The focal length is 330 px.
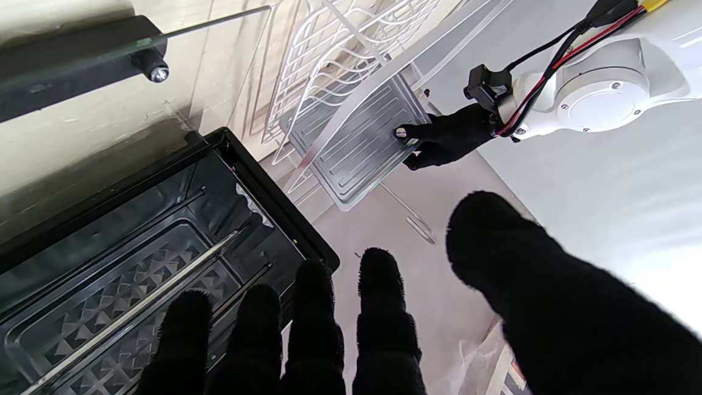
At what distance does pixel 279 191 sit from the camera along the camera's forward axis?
0.993 feet

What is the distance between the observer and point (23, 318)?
0.948 feet

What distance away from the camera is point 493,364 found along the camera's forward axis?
2.256ft

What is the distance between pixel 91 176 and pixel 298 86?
245 mm

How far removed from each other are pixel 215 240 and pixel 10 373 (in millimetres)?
223

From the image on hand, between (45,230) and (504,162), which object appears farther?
(504,162)

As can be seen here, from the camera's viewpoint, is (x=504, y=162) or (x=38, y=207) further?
(x=504, y=162)

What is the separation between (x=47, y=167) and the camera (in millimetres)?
200

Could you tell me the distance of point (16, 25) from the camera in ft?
0.395

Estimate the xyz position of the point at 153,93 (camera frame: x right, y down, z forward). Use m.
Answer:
(-0.139, -0.073, 0.224)

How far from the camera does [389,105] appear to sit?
0.509 metres

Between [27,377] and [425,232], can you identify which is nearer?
[27,377]

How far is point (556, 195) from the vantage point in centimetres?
94.3

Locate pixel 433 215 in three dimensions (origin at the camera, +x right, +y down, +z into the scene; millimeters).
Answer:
(192, 42, 796)

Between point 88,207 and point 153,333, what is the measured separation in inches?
7.52

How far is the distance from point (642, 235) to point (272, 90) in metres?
0.999

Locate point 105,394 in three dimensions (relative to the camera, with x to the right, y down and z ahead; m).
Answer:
(-0.242, 0.194, 0.305)

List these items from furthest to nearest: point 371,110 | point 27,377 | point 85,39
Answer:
point 371,110
point 27,377
point 85,39

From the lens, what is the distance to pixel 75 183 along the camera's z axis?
239 mm

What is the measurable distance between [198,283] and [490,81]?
439 millimetres

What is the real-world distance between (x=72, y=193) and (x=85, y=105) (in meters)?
0.104

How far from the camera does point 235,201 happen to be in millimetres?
329

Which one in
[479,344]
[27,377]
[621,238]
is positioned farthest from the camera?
[621,238]
